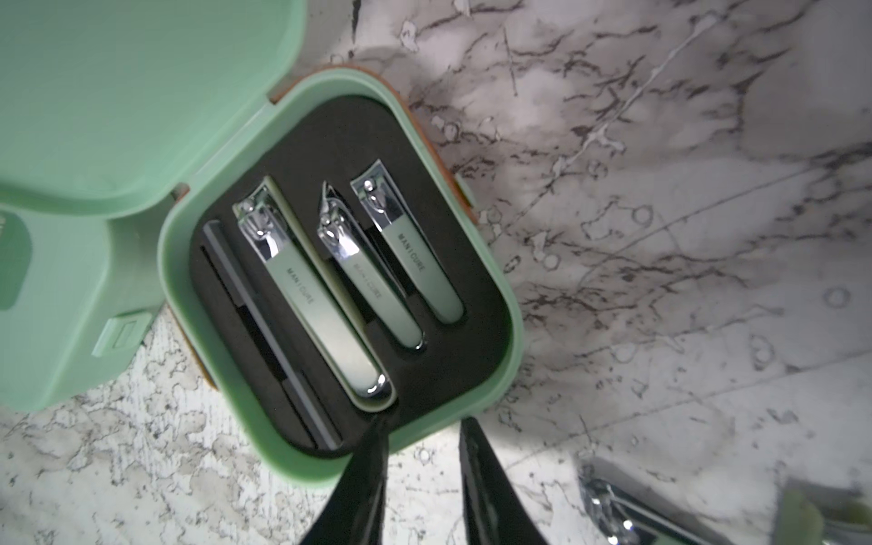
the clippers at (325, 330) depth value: 106 mm.
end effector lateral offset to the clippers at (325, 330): 36 mm left.
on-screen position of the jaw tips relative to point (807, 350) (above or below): Below.
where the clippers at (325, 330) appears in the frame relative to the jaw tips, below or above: Above.
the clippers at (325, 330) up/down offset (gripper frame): 21 mm up.
